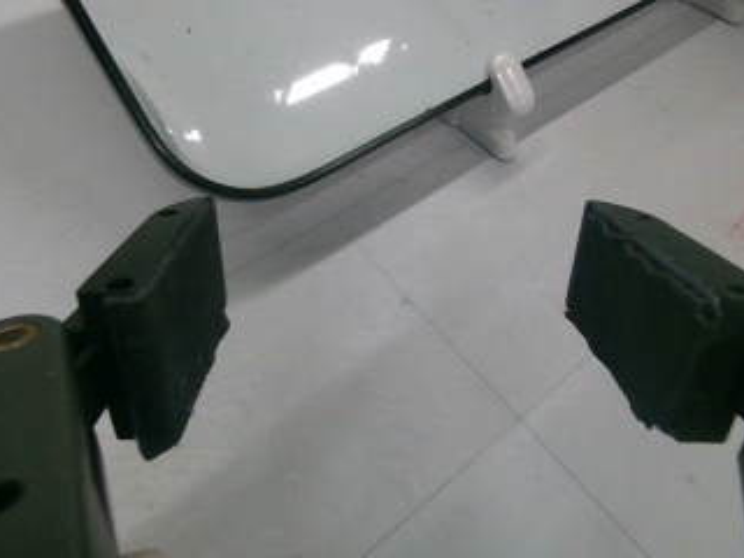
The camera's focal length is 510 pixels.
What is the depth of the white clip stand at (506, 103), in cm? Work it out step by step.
True size ~ 3.0 cm
Edge pixels: (479, 141), (527, 75)
Apparent size = sqrt((527 - 479)**2 + (141 - 75)**2) = 82 px
Distance = focal length * true size / apparent size = 510 * 3.0 / 82 = 18.7 cm
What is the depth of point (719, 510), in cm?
13.3
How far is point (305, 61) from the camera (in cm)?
14.9
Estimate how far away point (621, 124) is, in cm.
21.5
